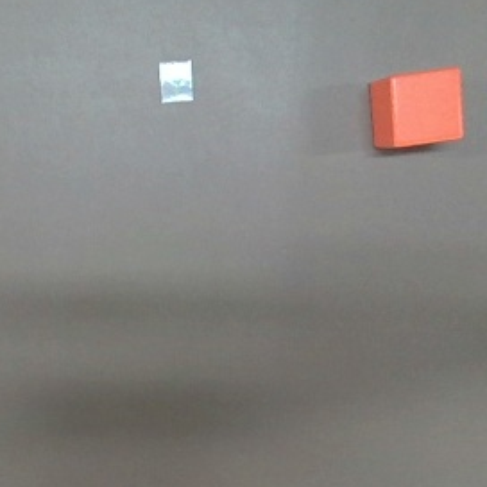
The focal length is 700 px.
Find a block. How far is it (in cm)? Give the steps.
Pixel: (416, 106)
Edges: (413, 72), (422, 144)
Span in the image = sqrt((422 - 413)^2 + (144 - 72)^2) = 73 px
Real span: about 5.0 cm
Depth = focal length * real span / span in the image = 700 * 5.0 / 73 = 47.9 cm
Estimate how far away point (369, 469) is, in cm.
58.7
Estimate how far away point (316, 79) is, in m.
0.522
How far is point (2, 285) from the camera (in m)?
0.557
